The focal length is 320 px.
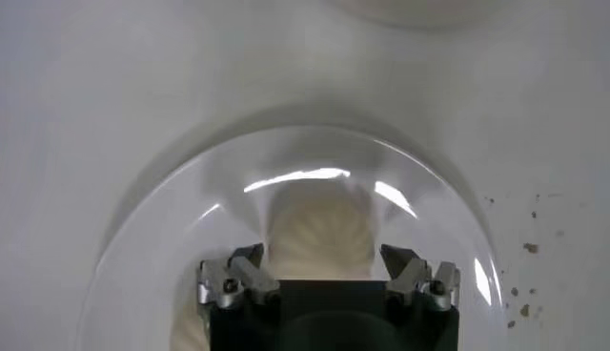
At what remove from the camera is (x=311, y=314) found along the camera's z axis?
135mm

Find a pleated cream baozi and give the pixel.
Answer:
(319, 234)

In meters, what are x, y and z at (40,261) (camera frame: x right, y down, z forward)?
(-0.192, 0.059, 0.225)

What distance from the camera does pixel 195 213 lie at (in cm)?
22.7

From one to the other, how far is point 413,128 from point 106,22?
24.7cm

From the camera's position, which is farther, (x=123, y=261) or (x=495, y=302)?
(x=495, y=302)

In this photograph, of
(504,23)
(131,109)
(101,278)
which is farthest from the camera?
(504,23)

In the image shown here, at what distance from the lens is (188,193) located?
0.728 ft

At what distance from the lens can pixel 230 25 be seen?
9.41 inches

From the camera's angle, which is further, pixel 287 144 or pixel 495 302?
pixel 495 302

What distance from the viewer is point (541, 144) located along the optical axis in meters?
0.271

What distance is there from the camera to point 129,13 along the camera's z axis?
0.231m

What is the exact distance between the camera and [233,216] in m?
0.235

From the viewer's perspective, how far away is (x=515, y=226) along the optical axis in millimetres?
275

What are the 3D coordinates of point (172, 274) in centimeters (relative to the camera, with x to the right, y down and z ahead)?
(-9.9, 6.9, 22.9)

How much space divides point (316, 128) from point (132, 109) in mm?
137

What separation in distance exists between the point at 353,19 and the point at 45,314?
0.316 metres

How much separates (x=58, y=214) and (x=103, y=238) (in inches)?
1.40
